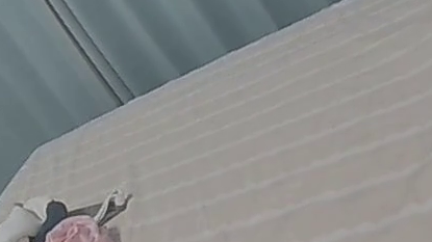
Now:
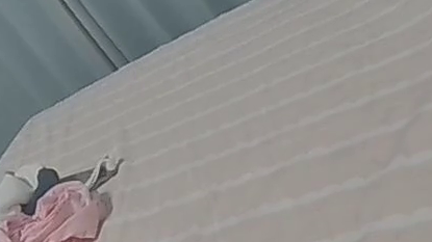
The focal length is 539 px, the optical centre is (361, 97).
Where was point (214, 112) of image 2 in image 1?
[224, 151]
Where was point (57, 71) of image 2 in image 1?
[64, 99]
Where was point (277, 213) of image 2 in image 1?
out of view
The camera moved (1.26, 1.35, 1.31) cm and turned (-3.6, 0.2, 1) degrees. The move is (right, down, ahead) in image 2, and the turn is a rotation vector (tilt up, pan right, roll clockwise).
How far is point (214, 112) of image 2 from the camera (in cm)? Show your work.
Match in image 1: (224, 151)
Lens distortion: small
Corrected for the turn = (224, 151) rotated by (3.6, -0.2, -1) degrees = (223, 119)
Parallax in x = 223 - 214 = 9 px, too small to triangulate
Depth ≈ 93.1 cm
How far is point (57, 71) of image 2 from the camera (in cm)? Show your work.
Match in image 1: (64, 99)
Lens distortion: too large to triangulate
Depth ≈ 181.5 cm
